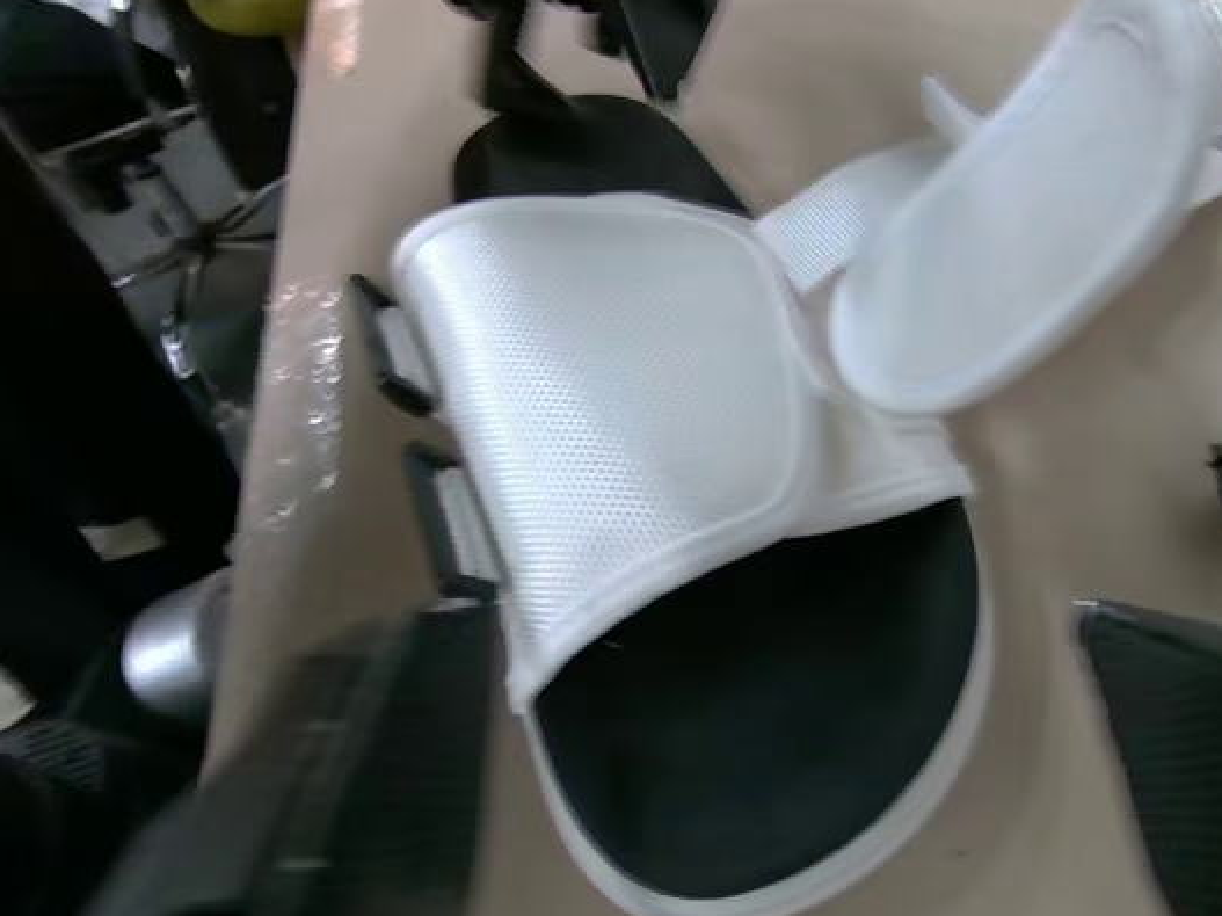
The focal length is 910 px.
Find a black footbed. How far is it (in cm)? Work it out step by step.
Pixel: (736, 731)
Endpoints: (570, 808), (978, 618)
Span in the image = sqrt((978 - 570)^2 + (808 - 618)^2) = 450 px
True span: about 7.8 cm
Distance = focal length * true span / span in the image = 910 * 7.8 / 450 = 15.8 cm
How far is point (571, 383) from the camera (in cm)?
16.5
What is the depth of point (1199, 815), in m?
0.080
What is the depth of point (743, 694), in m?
0.160
